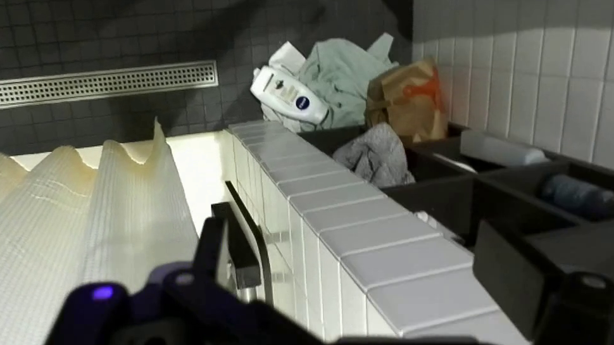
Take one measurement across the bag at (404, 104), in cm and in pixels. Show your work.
Actual size ≈ 23.0 cm
Endpoints: (365, 114), (440, 97)
Size in the image = sqrt((440 - 365)^2 + (114 - 97)^2) = 77 px
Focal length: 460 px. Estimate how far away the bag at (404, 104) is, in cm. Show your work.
Depth = focal length * actual size / size in the image = 460 * 23.0 / 77 = 137.4 cm
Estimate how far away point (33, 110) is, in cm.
147.0
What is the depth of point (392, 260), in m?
0.555
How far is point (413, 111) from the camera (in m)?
1.285
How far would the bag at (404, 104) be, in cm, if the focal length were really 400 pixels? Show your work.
Depth = focal length * actual size / size in the image = 400 * 23.0 / 77 = 119.5 cm
